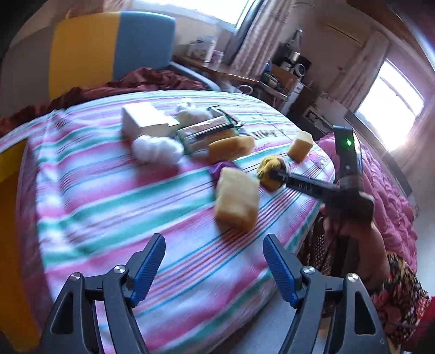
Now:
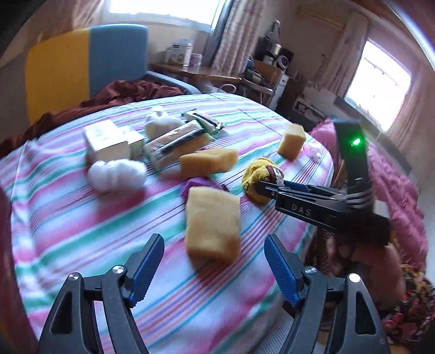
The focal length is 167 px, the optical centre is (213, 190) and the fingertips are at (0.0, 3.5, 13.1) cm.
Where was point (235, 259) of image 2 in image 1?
[251, 229]
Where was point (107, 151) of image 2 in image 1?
[151, 129]
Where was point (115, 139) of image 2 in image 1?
[158, 119]
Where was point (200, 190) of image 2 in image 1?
[231, 170]
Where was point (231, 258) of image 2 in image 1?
[249, 227]
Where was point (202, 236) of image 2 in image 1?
[232, 204]
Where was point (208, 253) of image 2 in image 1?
[235, 217]
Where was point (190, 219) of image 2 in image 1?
[222, 190]
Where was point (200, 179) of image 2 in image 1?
[228, 163]
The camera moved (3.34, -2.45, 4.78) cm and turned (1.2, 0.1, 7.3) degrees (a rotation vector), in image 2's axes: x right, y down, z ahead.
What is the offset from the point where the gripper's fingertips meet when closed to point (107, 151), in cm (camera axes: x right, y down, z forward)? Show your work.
Same point in image 1: (151, 129)
Lens distortion: too large to triangulate
Depth by eye ~ 18.2 cm
Right of the camera ~ -13.8 cm
Down from the camera ~ -5.0 cm
From the fingertips = (right, down, depth) - fingertips = (-13.8, -5.0, 18.2) - (0.0, 3.5, 13.1) = (-13.8, -8.5, 5.1) cm
Between the fingers? no
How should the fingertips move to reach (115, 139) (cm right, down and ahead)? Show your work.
Same point in image 1: (158, 119)
Lens distortion: too large to triangulate
Depth by eye ~ 19.5 cm
Right of the camera ~ -13.5 cm
Down from the camera ~ -7.0 cm
From the fingertips = (right, down, depth) - fingertips = (-13.5, -7.0, 19.5) - (0.0, 3.5, 13.1) = (-13.5, -10.5, 6.4) cm
Between the fingers? no
